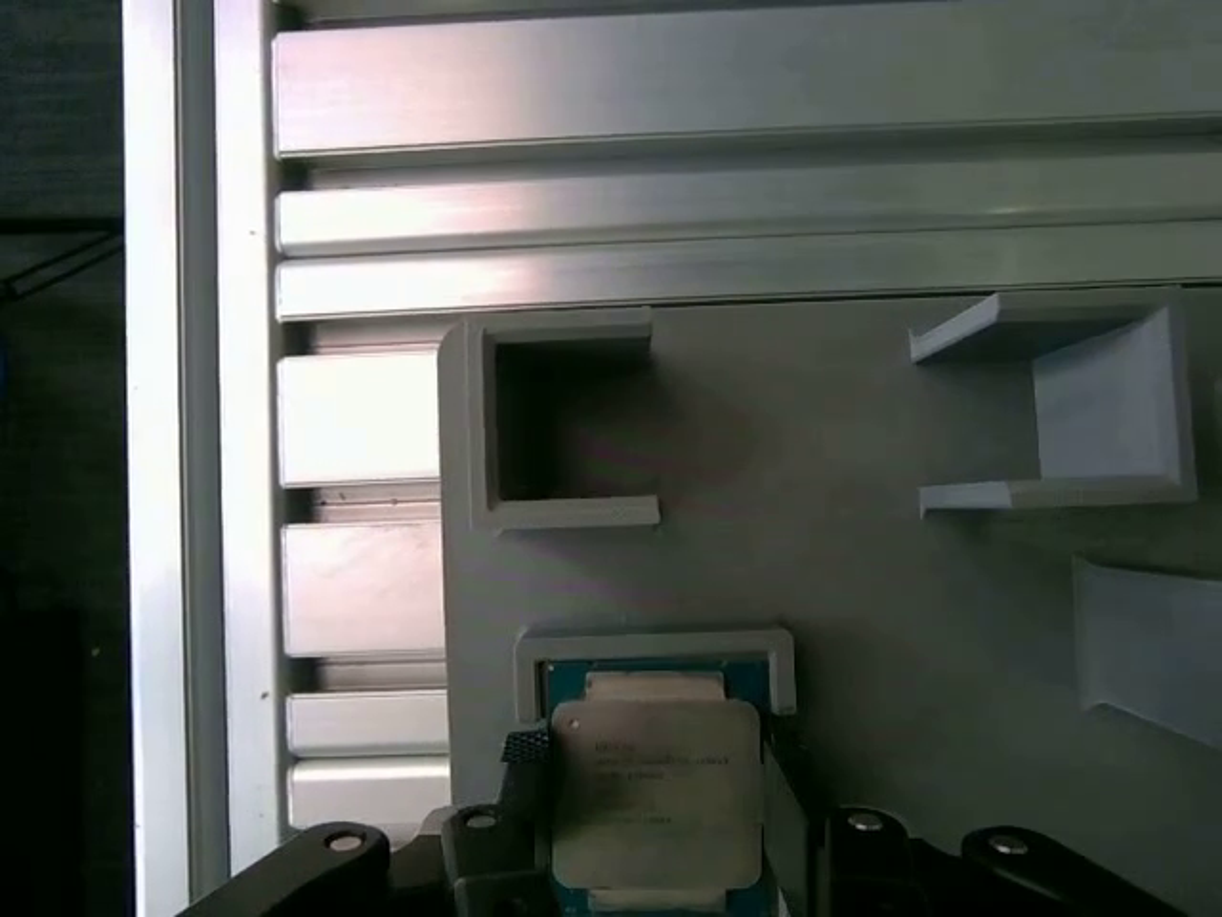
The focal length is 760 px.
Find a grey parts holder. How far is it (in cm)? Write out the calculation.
Position in the image: (1100, 348)
Edges: (1047, 292), (1058, 506)
Apparent size = √((1058 − 1047)² + (506 − 292)²) = 214 px
Real size ≈ 3.8 cm
Depth = focal length × real size ÷ apparent size = 760 × 3.8 ÷ 214 = 13.5 cm
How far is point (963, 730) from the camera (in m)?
0.17
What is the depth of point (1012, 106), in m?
0.18
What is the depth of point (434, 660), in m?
0.18
